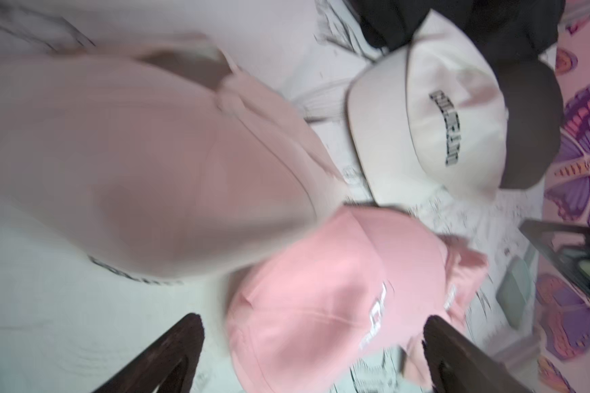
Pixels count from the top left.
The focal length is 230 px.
Question: A stop to keep the cream baseball cap seen at 427,116 from being dragged toward the gripper should go on which side of the cream baseball cap seen at 427,116, left or right, in the camera's view?
Answer: left

Question: After mirroring the image left-to-right, on which side of the gripper, right or left, would the cream baseball cap seen at 427,116 sit?
Answer: left

